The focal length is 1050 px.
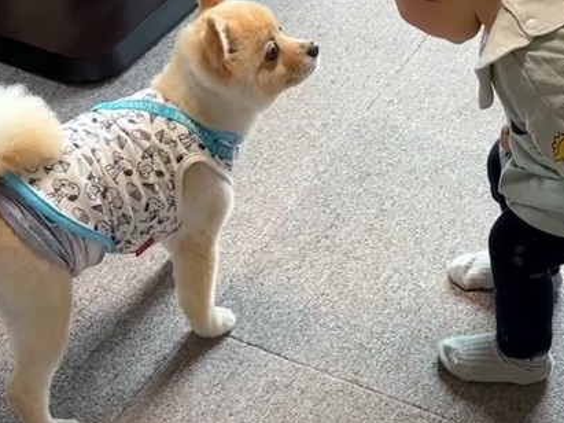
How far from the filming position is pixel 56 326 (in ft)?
4.07

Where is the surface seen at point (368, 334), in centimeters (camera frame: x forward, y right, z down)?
(153, 13, 18)

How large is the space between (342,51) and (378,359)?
29.3 inches

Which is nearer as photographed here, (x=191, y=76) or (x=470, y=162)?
(x=191, y=76)

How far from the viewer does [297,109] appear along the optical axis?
1.90 meters

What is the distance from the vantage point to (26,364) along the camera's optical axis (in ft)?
4.17

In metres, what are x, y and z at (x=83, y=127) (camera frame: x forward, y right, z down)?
(1.28, -0.24, -0.10)

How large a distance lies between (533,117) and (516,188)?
0.55ft

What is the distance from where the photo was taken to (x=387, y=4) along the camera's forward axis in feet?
7.04

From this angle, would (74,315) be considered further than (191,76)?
Yes

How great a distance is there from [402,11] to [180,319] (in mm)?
602

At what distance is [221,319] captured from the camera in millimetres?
1501

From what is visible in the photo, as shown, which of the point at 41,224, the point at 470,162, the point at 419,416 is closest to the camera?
the point at 41,224

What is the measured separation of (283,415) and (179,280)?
0.75 feet

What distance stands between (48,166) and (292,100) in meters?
0.78

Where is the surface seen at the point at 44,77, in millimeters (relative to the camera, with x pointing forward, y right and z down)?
(1959, -441, -249)

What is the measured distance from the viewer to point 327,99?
1.92 m

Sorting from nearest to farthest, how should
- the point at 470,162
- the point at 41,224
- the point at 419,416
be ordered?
1. the point at 41,224
2. the point at 419,416
3. the point at 470,162

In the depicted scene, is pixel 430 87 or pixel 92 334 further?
pixel 430 87

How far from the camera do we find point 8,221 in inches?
46.2

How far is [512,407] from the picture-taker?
4.73ft

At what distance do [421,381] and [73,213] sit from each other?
563 mm

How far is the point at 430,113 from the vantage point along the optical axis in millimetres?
1897
